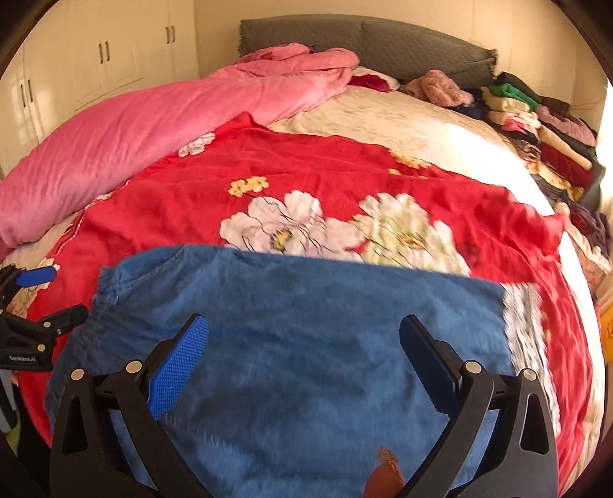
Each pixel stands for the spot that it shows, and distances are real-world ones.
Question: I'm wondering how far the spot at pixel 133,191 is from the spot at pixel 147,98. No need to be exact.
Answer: Best guess: 251 millimeters.

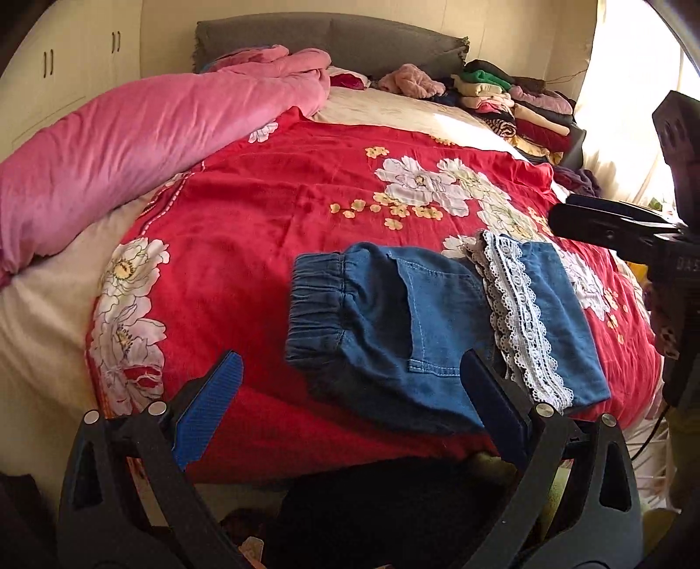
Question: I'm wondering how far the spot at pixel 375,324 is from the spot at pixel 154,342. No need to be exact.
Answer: Best guess: 163 millimeters.

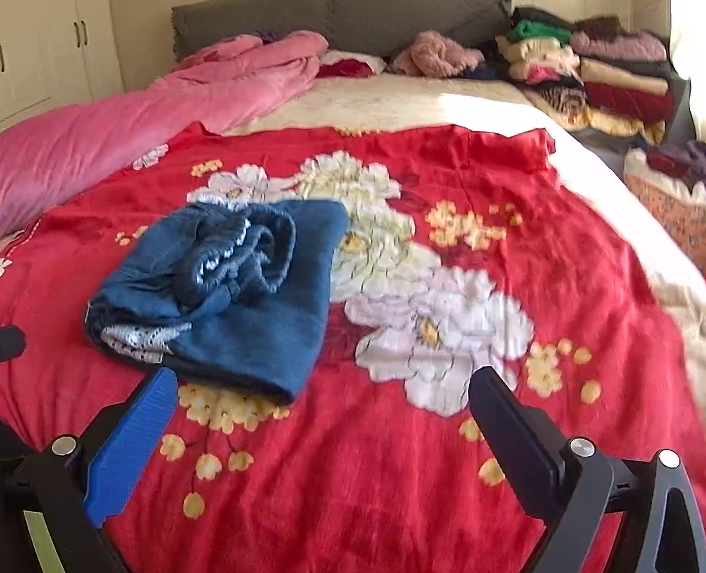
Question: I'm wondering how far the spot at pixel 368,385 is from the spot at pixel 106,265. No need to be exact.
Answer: Best guess: 332 millimeters.

